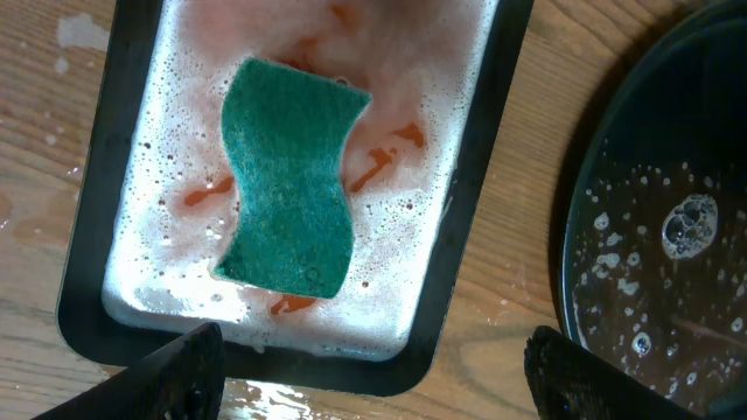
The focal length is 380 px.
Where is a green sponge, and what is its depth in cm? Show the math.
Position in the image: (292, 111)
Edges: (274, 290), (299, 72)
Span in the image = sqrt((299 - 274)^2 + (290 - 72)^2) = 219 px
Actual span ≈ 11.4 cm
Distance from the camera = focal length * actual span / span in the image = 380 * 11.4 / 219 = 19.8 cm
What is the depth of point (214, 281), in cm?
21.4
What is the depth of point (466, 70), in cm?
23.1
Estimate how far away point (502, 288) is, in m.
0.267
